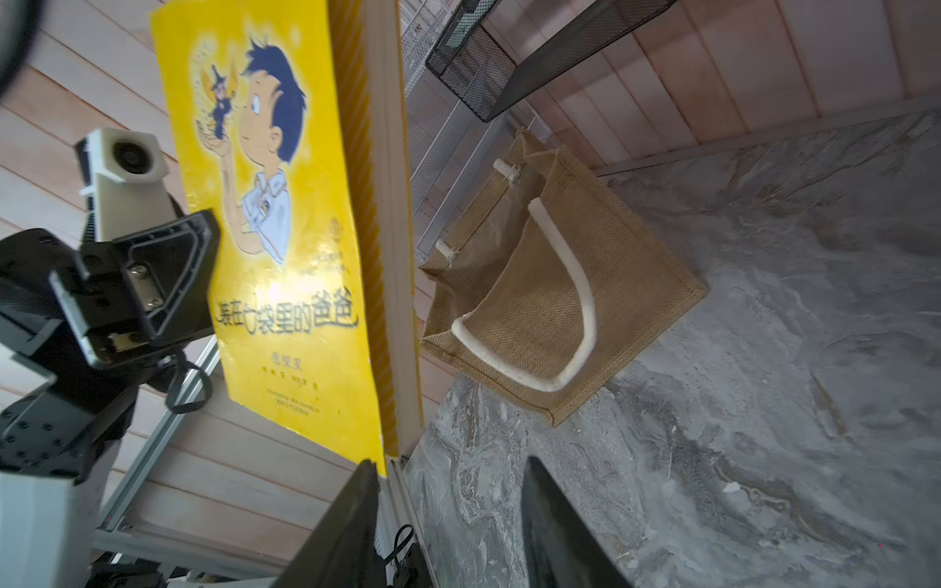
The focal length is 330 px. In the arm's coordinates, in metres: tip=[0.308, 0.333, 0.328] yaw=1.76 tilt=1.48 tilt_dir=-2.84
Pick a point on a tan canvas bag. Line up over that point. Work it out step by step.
Tan canvas bag: pixel (560, 305)
Spot straight below the gripper: below the image
Gap right in the image ≈ -0.025 m
Gap up in the image ≈ 0.248 m
Image right, in the arm's axes = (cos(yaw), sin(yaw)) = (cos(1.76), sin(1.76)) = (-0.188, 0.982)
Image up, in the arm's axes = (-sin(yaw), cos(yaw)) = (-0.982, -0.188)
Move = gap right · image right + gap up · image up = -0.025 · (-0.188, 0.982) + 0.248 · (-0.982, -0.188) = (-0.239, -0.071) m
New position = tip + move = (0.308, 0.333) + (-0.239, -0.071) = (0.069, 0.262) m
Length of the move = √((-0.239)² + (-0.071)²) = 0.249 m
Lined up already (within 0.02 m)? 0.249 ≥ 0.02, so no
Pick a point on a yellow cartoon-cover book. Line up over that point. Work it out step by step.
Yellow cartoon-cover book: pixel (274, 229)
Spot straight below the gripper: below the image
Gap right in the image ≈ -0.031 m
Gap up in the image ≈ 0.092 m
Image right, in the arm's axes = (cos(yaw), sin(yaw)) = (cos(1.76), sin(1.76)) = (-0.188, 0.982)
Image up, in the arm's axes = (-sin(yaw), cos(yaw)) = (-0.982, -0.188)
Move = gap right · image right + gap up · image up = -0.031 · (-0.188, 0.982) + 0.092 · (-0.982, -0.188) = (-0.085, -0.048) m
New position = tip + move = (0.308, 0.333) + (-0.085, -0.048) = (0.223, 0.285) m
Length of the move = √((-0.085)² + (-0.048)²) = 0.098 m
Lined up already (within 0.02 m)? 0.098 ≥ 0.02, so no
